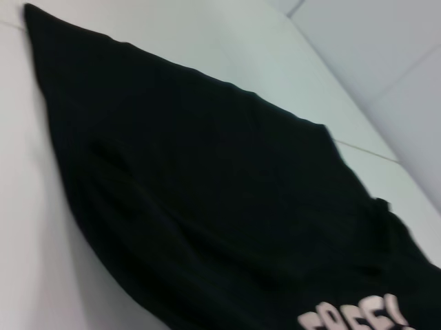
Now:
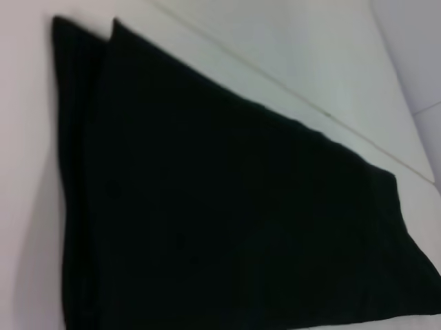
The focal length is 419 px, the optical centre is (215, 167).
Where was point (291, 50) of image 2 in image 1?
[248, 87]
